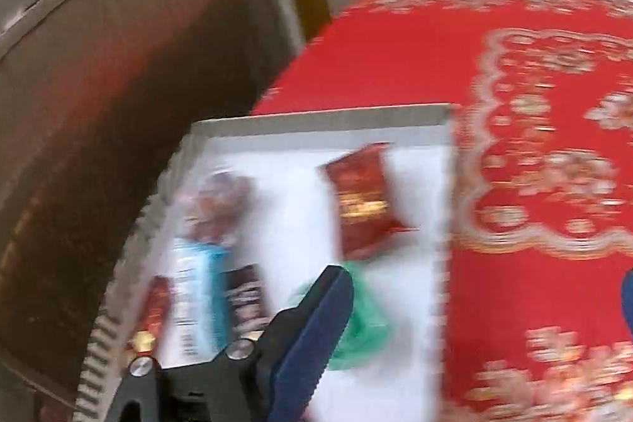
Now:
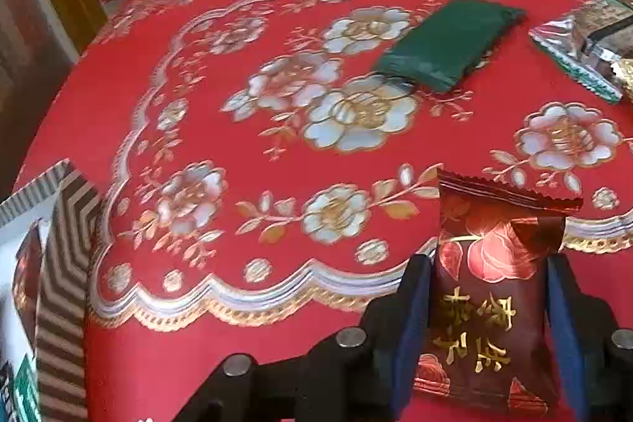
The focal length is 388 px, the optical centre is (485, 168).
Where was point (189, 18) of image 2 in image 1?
[494, 26]
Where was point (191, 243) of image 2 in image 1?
[591, 203]
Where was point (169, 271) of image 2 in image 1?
[572, 218]
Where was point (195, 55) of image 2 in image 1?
[529, 63]
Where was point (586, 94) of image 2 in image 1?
out of view
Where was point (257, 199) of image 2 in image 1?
out of view
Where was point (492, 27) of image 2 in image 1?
out of view
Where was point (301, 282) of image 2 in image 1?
out of view
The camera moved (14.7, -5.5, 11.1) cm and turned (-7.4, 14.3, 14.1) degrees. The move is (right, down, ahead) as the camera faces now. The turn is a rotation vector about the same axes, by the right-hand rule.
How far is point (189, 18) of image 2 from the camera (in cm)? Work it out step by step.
Match in image 1: (494, 26)
Lens distortion: too large to triangulate
Depth by eye ≈ 26.7 cm
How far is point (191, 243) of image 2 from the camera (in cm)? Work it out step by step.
Match in image 1: (591, 203)
Lens distortion: too large to triangulate
Depth by eye ≈ 14.2 cm
